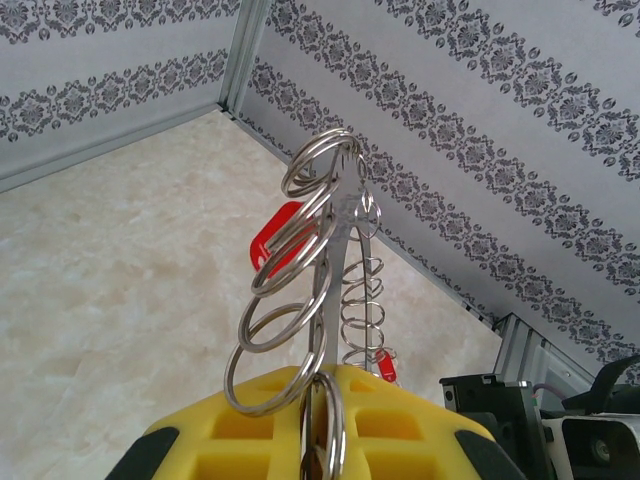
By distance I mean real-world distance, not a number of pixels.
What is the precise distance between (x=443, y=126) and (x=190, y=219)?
1.439ft

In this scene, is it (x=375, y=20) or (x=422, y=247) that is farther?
(x=422, y=247)

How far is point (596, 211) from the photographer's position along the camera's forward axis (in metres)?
0.590

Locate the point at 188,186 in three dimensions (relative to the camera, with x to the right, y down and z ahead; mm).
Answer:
(-205, -93, 645)

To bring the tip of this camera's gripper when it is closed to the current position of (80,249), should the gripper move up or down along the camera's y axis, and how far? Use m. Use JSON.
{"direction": "up", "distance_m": 0.026}

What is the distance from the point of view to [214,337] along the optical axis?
50.6 centimetres

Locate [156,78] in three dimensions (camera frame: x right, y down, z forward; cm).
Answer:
(-26.6, -28.0, 66.4)

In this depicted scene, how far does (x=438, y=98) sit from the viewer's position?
63.5 centimetres

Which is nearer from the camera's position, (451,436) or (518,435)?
(451,436)

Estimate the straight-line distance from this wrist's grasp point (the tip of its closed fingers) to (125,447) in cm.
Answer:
40.1

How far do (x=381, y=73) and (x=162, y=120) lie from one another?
0.405 m

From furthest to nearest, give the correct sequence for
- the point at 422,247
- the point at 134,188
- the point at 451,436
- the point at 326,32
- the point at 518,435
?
the point at 422,247, the point at 326,32, the point at 134,188, the point at 518,435, the point at 451,436

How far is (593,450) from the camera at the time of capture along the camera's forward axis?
162 millimetres

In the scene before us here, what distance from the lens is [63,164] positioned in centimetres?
58.2

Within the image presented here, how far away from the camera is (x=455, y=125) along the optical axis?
64.1cm

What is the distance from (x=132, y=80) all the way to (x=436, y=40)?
48.1 cm

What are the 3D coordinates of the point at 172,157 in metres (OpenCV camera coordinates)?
(-0.241, -0.147, 0.672)

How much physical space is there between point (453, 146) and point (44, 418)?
66.6 cm

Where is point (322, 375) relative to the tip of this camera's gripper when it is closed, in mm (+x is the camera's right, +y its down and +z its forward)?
(1, -7, -12)

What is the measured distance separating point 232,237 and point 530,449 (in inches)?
19.59

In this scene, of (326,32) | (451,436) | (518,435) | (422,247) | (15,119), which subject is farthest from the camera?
(422,247)

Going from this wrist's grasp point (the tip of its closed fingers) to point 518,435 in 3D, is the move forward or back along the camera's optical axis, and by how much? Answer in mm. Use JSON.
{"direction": "forward", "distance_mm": 100}

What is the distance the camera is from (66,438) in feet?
1.265

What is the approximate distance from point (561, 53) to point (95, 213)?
0.672 m

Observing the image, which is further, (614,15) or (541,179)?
(541,179)

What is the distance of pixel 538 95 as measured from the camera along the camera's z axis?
1.827ft

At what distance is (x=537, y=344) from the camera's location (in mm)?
727
